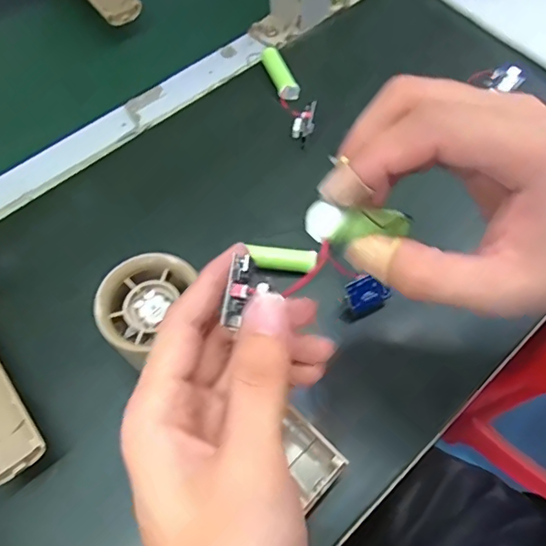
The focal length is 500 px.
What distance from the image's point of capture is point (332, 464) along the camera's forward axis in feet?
0.833

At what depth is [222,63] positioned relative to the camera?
1.426 ft

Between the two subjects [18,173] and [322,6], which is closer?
[18,173]

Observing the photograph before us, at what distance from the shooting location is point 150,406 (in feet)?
0.553

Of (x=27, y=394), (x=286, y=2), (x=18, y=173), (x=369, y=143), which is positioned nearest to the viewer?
(x=369, y=143)

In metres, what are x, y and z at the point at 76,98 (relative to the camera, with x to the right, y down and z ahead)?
(-0.214, -0.190, 0.548)

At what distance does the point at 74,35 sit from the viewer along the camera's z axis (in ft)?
1.690

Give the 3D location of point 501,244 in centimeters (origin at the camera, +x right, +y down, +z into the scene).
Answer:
(8.3, -1.0, 18.2)

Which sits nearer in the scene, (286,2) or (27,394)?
(27,394)

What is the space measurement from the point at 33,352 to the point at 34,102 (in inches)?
12.86

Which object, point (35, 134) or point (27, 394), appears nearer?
point (27, 394)

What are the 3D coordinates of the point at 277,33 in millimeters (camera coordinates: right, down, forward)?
(4, -216, 453)

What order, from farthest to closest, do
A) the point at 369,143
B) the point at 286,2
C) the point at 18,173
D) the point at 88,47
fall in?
the point at 88,47
the point at 286,2
the point at 18,173
the point at 369,143

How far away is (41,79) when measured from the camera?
53.1cm

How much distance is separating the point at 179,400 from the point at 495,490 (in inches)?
16.58

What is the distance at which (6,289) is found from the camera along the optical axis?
1.107 ft

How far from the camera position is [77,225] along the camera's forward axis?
1.234 feet

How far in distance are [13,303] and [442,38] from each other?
1.427ft

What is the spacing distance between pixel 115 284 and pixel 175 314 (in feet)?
0.319

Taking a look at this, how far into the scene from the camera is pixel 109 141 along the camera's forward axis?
39.2 cm

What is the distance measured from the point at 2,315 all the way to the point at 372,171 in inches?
10.80

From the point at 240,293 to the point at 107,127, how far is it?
0.271 meters

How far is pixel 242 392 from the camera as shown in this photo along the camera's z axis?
160mm
